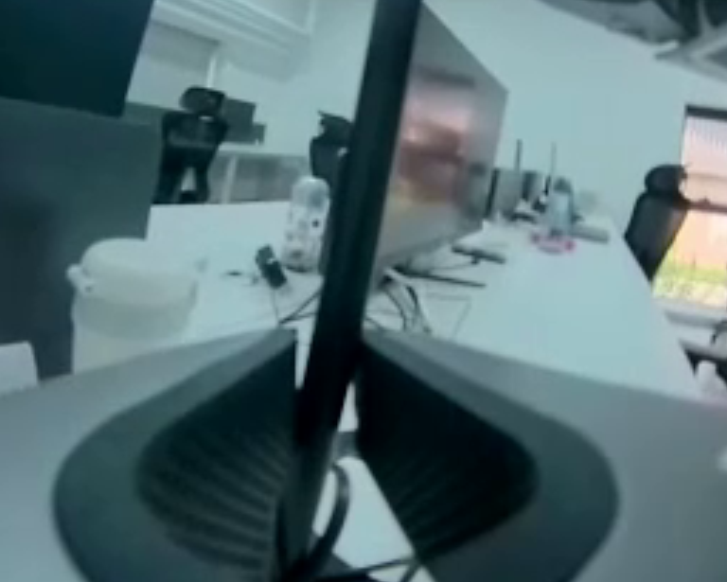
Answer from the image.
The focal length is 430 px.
In the comparison between the spot at pixel x=231, y=15 and the thin black stem @ x=367, y=120, the closer to the camera is the thin black stem @ x=367, y=120.
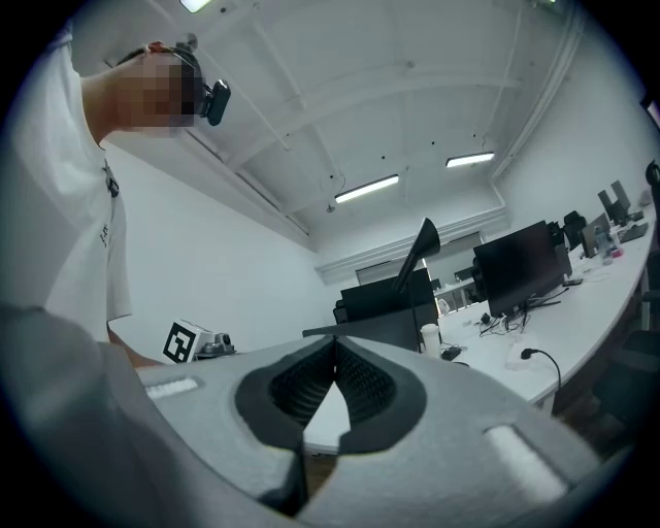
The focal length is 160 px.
In the comparison between the spot at pixel x=202, y=283 and the lamp @ x=417, y=259, the closer to the camera is the lamp @ x=417, y=259.
